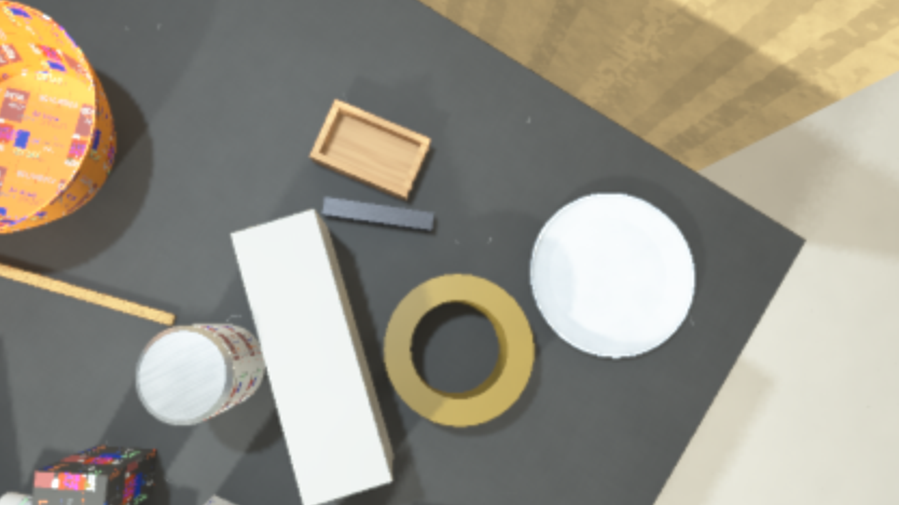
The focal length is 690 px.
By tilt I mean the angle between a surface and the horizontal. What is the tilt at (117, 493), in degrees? 90 deg
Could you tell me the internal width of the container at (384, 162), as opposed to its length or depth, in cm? 4.3 cm
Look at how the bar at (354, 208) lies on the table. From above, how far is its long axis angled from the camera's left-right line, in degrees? 8 deg
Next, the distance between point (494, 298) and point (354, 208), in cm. 14.0 cm
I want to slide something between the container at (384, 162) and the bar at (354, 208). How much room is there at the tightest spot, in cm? 0.9 cm
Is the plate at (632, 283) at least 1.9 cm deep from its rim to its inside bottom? no
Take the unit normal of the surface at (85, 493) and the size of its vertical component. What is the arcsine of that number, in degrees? 90 deg
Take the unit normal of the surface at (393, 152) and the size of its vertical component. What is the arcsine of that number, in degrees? 89 deg
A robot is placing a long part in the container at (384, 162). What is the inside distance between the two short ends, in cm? 7.7 cm
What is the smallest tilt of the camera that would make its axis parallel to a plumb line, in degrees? 7 deg
